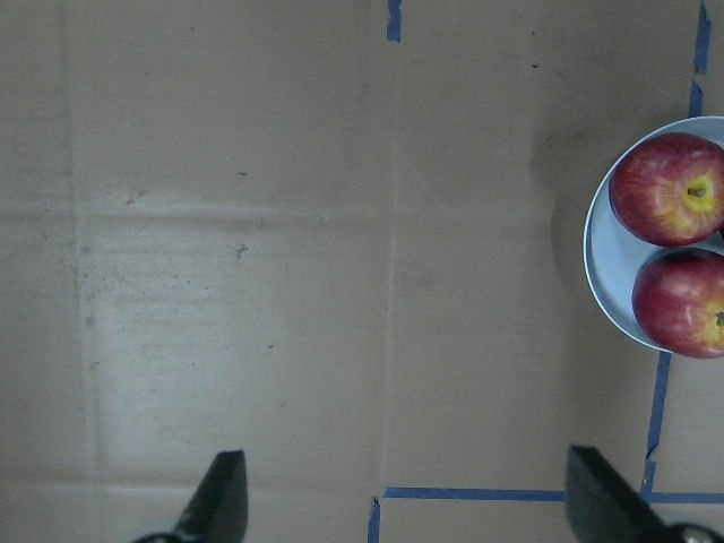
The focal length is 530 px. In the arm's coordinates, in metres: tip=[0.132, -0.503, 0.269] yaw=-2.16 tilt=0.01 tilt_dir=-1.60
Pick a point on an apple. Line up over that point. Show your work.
Apple: pixel (668, 186)
Where the gripper would land: (378, 312)
Error right in the image ~ 0.189 m
Error up in the image ~ 0.093 m
Image right, in the arm's axes = (cos(yaw), sin(yaw)) = (cos(-2.16), sin(-2.16)) = (-0.556, -0.831)
Image up, in the arm's axes = (-sin(yaw), cos(yaw)) = (0.831, -0.556)
Move = error right * image right + error up * image up = 0.189 * (-0.556, -0.831) + 0.093 * (0.831, -0.556) = (-0.028, -0.209) m
Goal = tip + move = (0.132, -0.503) + (-0.028, -0.209) = (0.104, -0.712) m
Length of the move = sqrt((-0.028)**2 + (-0.209)**2) = 0.211 m
Lined up already (within 0.02 m)? 0.211 >= 0.02, so no
